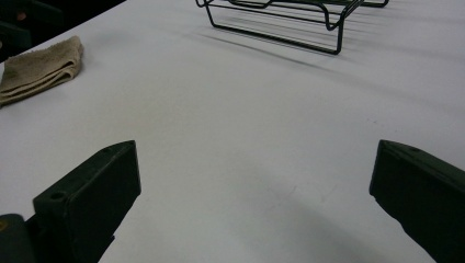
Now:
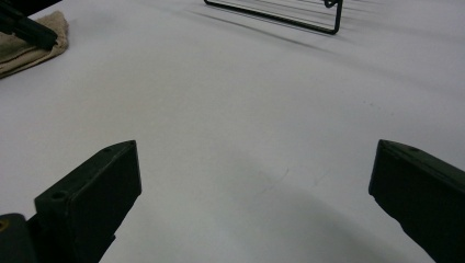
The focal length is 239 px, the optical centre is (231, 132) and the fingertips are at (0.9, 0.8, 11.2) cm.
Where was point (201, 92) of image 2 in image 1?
[210, 111]
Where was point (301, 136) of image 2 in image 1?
[307, 153]
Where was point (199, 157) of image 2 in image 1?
[208, 174]
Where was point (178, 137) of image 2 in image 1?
[188, 155]
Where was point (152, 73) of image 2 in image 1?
[162, 93]
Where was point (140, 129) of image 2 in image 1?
[152, 148]
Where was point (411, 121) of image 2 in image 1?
[415, 137]
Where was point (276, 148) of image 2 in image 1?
[284, 165]
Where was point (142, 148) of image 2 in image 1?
[153, 165]
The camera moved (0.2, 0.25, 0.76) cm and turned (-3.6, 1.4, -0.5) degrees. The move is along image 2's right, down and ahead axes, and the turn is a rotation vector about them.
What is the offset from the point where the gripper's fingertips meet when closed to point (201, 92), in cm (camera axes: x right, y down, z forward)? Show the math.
In image 1: (210, 111)
Lens distortion: small
Without the rotation = (210, 111) rotated by (3.6, -1.4, 0.5) degrees = (204, 95)
Parallax in x = 204 - 201 = 3 px, too small to triangulate
Depth ≈ 22.2 cm
Right of the camera = (x - centre x) × depth / focal length = (201 - 231) × 22.2 / 239 = -2.8 cm
Down from the camera = (y - centre y) × depth / focal length = (92 - 132) × 22.2 / 239 = -3.7 cm
Offset = (right, down, depth) - fingertips = (-2.8, -3.7, 22.2) - (0.9, 0.8, 11.2) = (-3.7, -4.5, 11.0) cm
Between the fingers? no
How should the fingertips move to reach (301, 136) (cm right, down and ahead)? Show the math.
In image 1: (307, 153)
Lens distortion: small
Without the rotation = (307, 153) rotated by (3.6, -1.4, 0.5) degrees = (300, 138)
Parallax in y = 138 - 136 = 2 px, too small to triangulate
Depth ≈ 16.9 cm
Right of the camera = (x - centre x) × depth / focal length = (301 - 231) × 16.9 / 239 = 4.9 cm
Down from the camera = (y - centre y) × depth / focal length = (136 - 132) × 16.9 / 239 = 0.3 cm
Offset = (right, down, depth) - fingertips = (4.9, 0.3, 16.9) - (0.9, 0.8, 11.2) = (4.0, -0.5, 5.7) cm
Between the fingers? no
